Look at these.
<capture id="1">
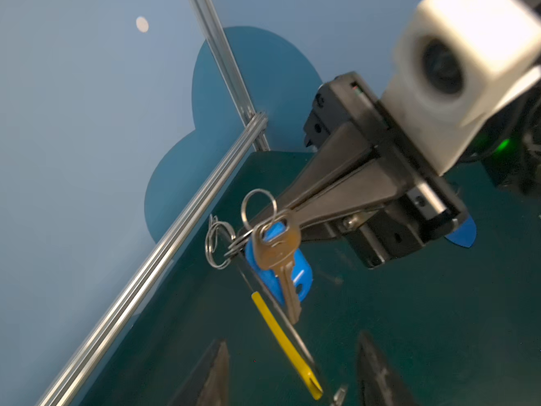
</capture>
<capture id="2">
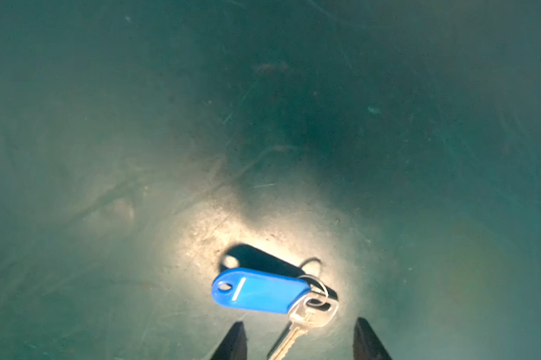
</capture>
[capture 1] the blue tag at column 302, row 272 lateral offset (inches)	right: 0.3
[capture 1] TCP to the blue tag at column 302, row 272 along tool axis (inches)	1.4
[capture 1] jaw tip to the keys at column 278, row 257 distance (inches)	1.2
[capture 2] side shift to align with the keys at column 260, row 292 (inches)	left: 0.7
